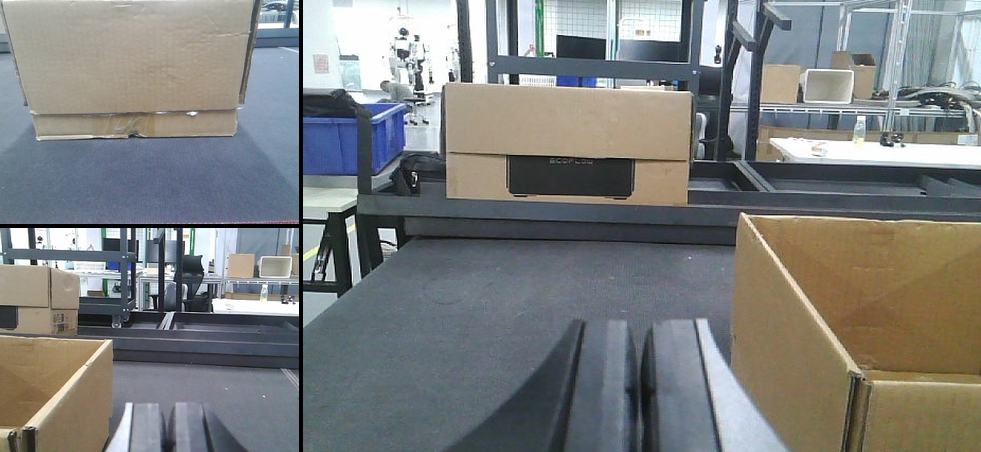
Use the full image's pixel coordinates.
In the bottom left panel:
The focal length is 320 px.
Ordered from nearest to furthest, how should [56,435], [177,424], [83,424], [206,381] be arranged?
[177,424]
[56,435]
[83,424]
[206,381]

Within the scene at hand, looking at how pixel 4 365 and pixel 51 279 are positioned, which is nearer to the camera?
pixel 4 365

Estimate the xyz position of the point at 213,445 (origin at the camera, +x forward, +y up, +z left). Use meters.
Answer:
(0.084, -0.028, -0.017)

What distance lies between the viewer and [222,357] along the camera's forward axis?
99.0 cm

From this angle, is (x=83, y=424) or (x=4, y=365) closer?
(x=83, y=424)

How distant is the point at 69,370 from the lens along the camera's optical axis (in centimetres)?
62.4

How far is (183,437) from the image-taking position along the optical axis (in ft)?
0.287

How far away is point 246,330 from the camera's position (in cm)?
169.0

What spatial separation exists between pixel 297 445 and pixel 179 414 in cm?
58.9

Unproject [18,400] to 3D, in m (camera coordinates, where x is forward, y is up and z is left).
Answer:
(0.653, -0.122, 0.260)

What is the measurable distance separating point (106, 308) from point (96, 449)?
123.1cm

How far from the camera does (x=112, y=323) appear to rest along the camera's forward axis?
1.746 metres

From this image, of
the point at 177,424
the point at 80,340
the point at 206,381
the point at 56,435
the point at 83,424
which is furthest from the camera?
the point at 206,381

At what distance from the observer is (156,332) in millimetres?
1233

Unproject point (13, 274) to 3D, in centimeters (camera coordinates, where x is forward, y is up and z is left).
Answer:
(103.9, 20.6, 43.0)

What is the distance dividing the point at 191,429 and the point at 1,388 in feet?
2.090

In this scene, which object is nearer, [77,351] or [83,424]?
[83,424]

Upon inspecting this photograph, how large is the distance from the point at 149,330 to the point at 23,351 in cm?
66.0

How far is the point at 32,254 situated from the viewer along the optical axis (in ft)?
5.502

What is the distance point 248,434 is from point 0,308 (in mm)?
859

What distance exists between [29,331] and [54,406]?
814 millimetres

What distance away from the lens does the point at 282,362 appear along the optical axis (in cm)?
97.1

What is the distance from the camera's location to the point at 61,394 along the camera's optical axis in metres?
0.357
